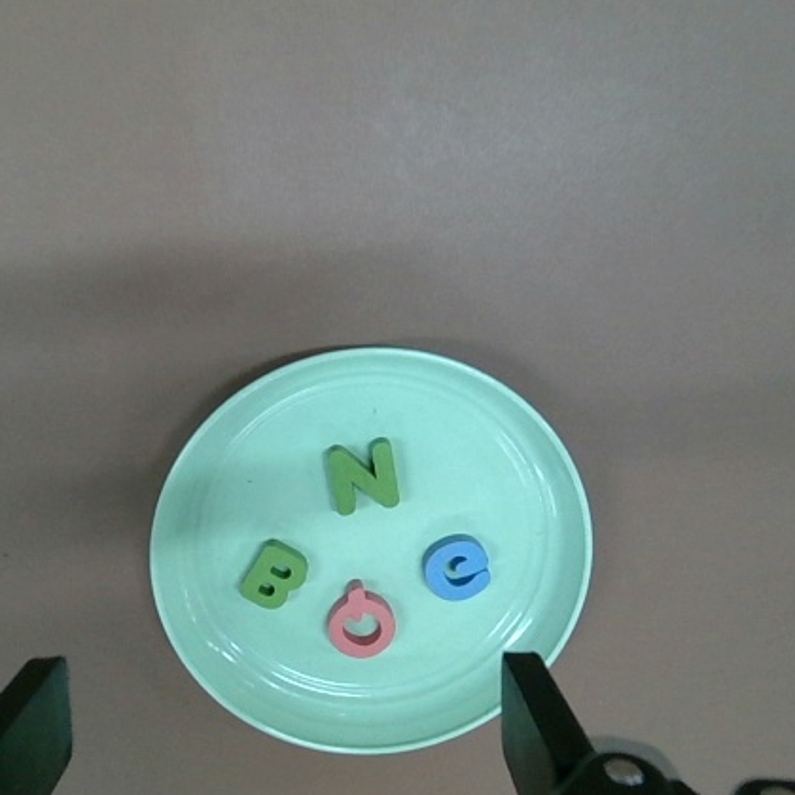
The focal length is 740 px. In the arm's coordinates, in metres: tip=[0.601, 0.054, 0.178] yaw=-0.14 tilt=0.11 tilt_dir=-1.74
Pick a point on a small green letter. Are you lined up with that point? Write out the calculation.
Small green letter: at (373, 477)
Where the gripper would land: (307, 443)
Offset right in the picture ~ 0.029 m
Offset up in the picture ~ -0.015 m
Picture right, in the arm's axes = (cos(yaw), sin(yaw)) = (cos(-0.14), sin(-0.14)) = (0.990, -0.140)
Picture up, in the arm's axes = (-sin(yaw), cos(yaw)) = (0.140, 0.990)
Move = offset right * picture right + offset up * picture up = 0.029 * (0.990, -0.140) + (-0.015) * (0.140, 0.990) = (0.027, -0.019) m
Goal = tip + move = (0.601, 0.054) + (0.027, -0.019) = (0.628, 0.035) m
Distance to move = sqrt(0.027**2 + (-0.019)**2) = 0.033 m
Lined up (within 0.02 m)? 0.033 >= 0.02, so no
